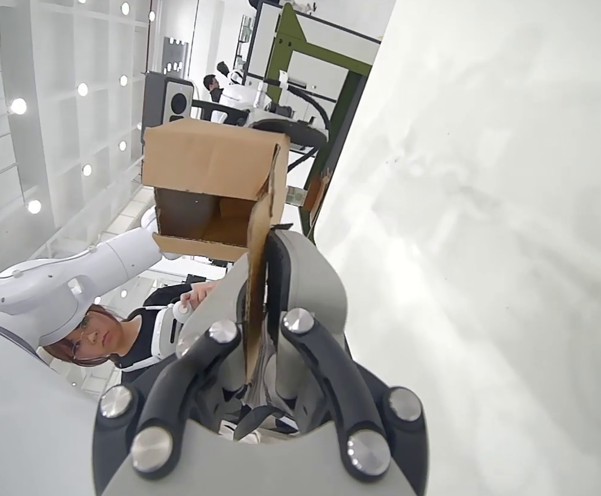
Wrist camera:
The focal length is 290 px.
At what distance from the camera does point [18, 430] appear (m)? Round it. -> 0.26
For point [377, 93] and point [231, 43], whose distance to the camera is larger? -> point [231, 43]
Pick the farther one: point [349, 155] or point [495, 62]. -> point [349, 155]
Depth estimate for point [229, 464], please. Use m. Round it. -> 0.06
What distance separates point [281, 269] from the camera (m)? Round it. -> 0.10
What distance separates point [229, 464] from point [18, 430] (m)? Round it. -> 0.38
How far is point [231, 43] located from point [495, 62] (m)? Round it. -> 6.59
